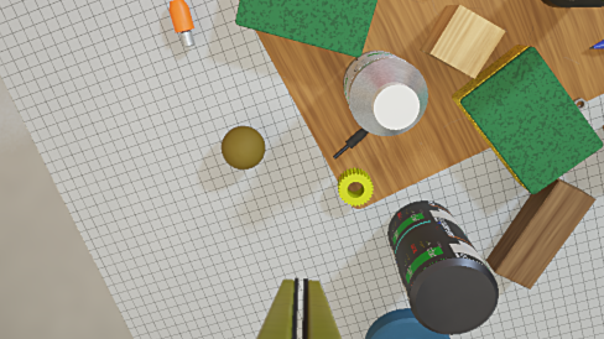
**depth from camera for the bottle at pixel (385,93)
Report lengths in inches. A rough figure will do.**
about 13 inches

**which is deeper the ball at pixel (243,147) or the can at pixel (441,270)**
the ball

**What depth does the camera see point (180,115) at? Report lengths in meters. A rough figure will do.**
about 0.45 meters

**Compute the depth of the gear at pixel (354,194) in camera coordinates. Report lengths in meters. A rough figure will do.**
about 0.46 meters

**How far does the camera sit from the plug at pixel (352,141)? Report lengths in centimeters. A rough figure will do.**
about 45 centimeters

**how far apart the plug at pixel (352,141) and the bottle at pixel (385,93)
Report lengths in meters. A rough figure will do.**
about 0.13 meters

